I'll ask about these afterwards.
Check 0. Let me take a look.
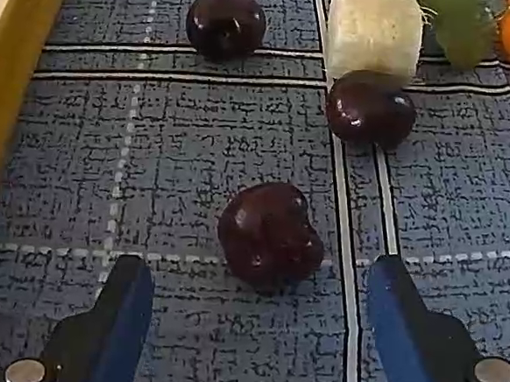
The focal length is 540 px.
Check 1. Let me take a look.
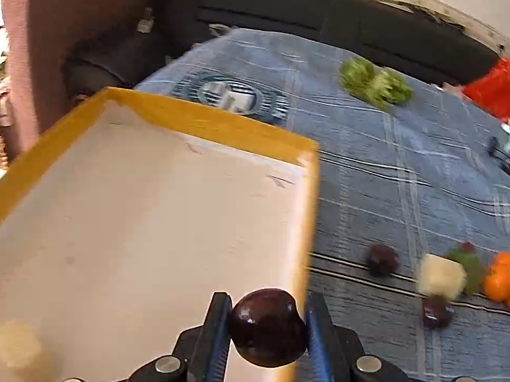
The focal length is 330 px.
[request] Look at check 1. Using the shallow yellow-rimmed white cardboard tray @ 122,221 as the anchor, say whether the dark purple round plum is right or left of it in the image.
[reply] right
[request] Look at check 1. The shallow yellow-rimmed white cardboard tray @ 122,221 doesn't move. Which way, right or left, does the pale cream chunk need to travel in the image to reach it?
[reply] right
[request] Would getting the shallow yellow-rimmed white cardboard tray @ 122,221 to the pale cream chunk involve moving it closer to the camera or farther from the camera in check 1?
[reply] closer
